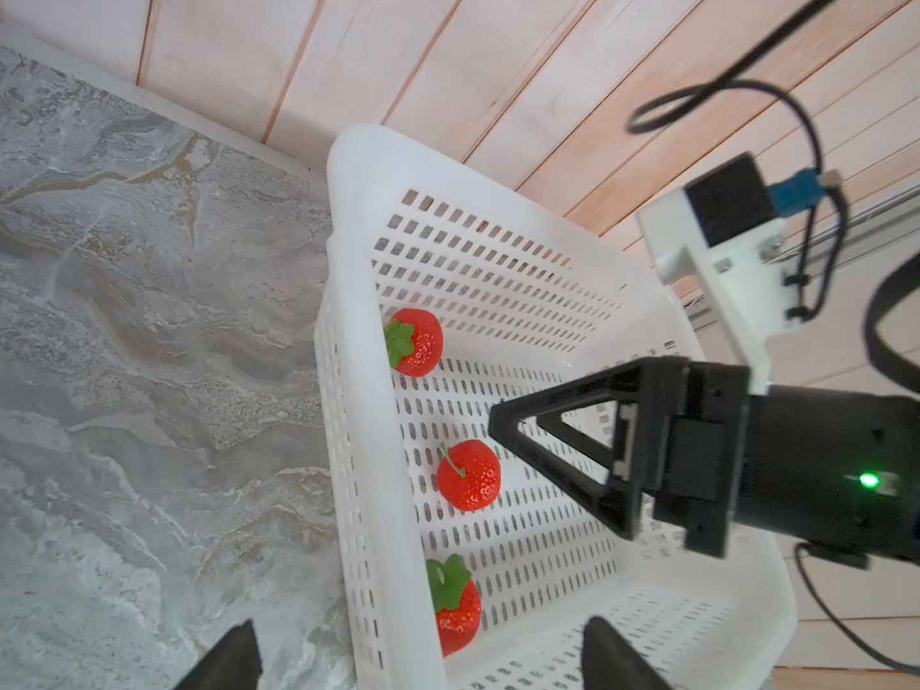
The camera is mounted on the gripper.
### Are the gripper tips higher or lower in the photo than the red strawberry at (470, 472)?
In the photo, the gripper tips appear lower than the red strawberry at (470, 472).

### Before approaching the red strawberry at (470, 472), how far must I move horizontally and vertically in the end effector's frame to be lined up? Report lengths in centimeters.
You'd move 2.9 centimeters to the right and 5.8 centimeters down.

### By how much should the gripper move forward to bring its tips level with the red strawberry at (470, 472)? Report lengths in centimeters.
Roughly 13.6 centimeters ahead of the tips.

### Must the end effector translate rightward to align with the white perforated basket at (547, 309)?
yes

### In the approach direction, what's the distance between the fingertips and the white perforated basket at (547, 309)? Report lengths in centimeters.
24.5 centimeters more.

